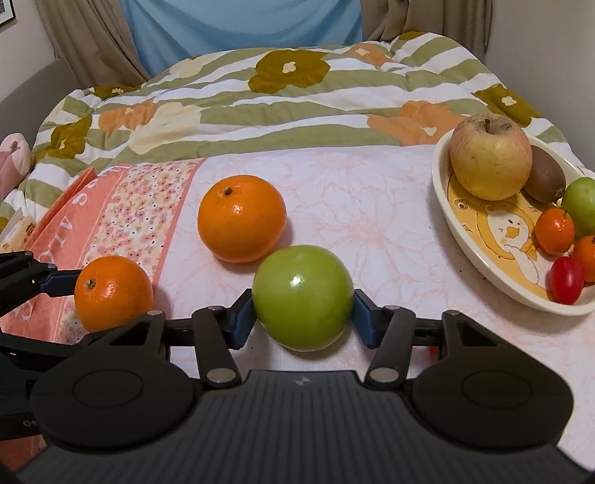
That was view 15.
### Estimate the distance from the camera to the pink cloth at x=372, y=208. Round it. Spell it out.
twenty-one centimetres

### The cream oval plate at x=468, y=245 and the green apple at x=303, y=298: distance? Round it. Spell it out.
ten centimetres

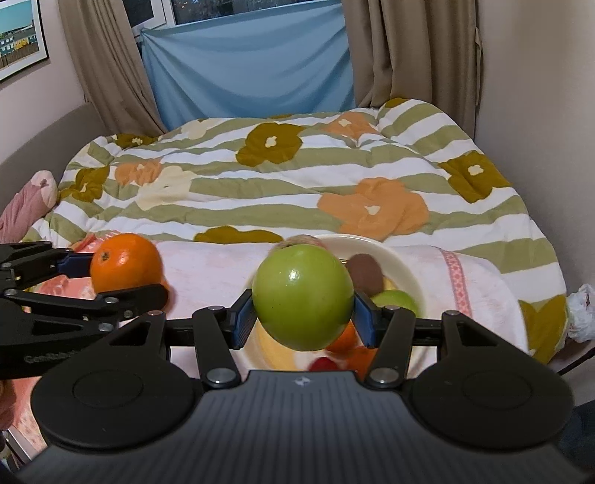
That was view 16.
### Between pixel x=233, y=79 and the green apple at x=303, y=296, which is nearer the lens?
the green apple at x=303, y=296

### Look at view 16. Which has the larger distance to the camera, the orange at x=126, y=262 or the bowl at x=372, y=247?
the bowl

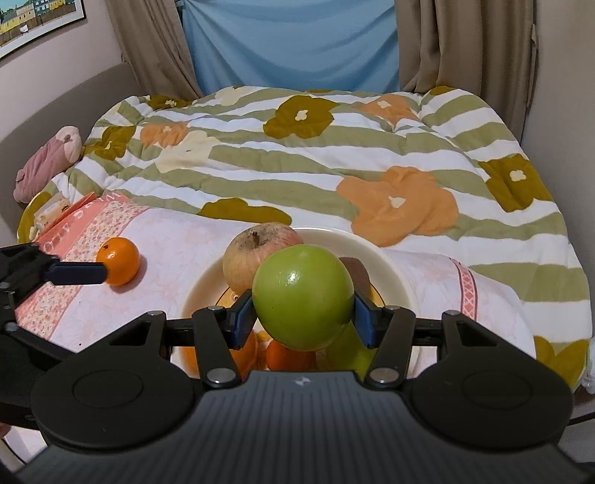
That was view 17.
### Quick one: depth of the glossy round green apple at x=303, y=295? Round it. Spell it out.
eleven centimetres

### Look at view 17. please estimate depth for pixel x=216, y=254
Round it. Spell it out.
thirty centimetres

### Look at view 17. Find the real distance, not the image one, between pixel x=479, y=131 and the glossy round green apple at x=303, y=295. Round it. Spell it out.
eighty-nine centimetres

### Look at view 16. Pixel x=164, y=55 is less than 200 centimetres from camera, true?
yes

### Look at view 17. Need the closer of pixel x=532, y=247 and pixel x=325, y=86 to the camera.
pixel x=532, y=247

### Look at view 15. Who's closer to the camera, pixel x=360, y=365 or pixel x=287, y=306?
pixel x=287, y=306

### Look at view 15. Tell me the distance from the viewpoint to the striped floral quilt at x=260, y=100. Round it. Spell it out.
sixty-nine centimetres

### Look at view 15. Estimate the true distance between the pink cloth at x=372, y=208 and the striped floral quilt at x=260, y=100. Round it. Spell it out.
sixty-one centimetres

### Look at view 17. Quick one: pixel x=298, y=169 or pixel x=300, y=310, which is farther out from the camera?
pixel x=298, y=169

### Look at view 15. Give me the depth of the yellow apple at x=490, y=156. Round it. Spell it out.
fifteen centimetres

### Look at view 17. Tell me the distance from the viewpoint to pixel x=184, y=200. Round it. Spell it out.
seventy-two centimetres

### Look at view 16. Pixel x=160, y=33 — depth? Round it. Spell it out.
one hundred eleven centimetres

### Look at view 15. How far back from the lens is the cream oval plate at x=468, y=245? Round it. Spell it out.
fourteen centimetres

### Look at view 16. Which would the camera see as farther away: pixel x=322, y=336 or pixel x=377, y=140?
pixel x=377, y=140

